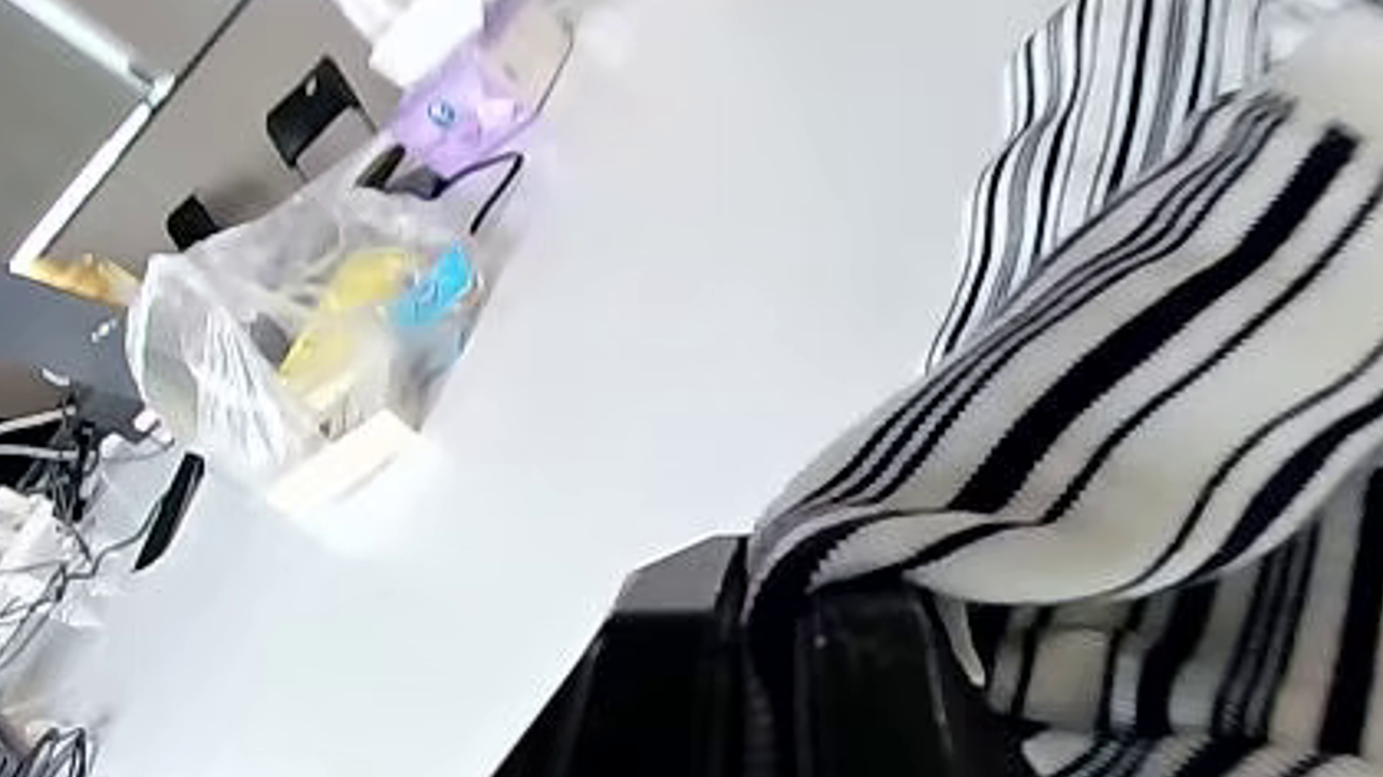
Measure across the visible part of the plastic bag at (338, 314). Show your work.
Real size ≈ 18.9 cm
Edge pixels: (148, 407), (471, 251)
Apparent size = √((471 − 148)² + (407 − 251)²) = 359 px
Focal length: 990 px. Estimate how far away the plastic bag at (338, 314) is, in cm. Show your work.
Depth = focal length × real size / apparent size = 990 × 18.9 / 359 = 52.1 cm
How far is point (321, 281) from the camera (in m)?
0.579
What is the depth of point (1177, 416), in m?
0.104
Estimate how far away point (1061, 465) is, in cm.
9.7
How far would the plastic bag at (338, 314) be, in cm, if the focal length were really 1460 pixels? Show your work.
Depth = focal length × real size / apparent size = 1460 × 18.9 / 359 = 76.9 cm
